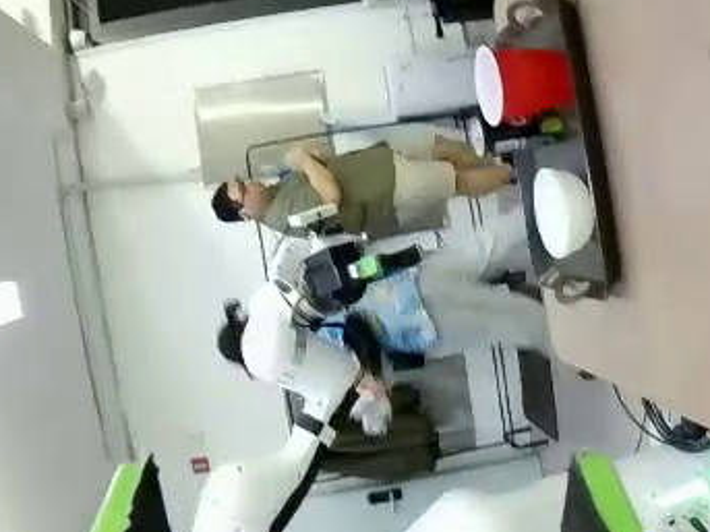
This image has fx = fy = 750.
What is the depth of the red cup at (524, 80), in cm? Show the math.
True span ≈ 8.0 cm
Edges: (519, 51), (530, 116)
Span in the image = √((530 - 519)² + (116 - 51)²) = 66 px
Distance = focal length · true span / span in the image = 750 · 8.0 / 66 = 90.9 cm
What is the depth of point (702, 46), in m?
0.583
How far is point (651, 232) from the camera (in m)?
0.764
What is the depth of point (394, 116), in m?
4.077
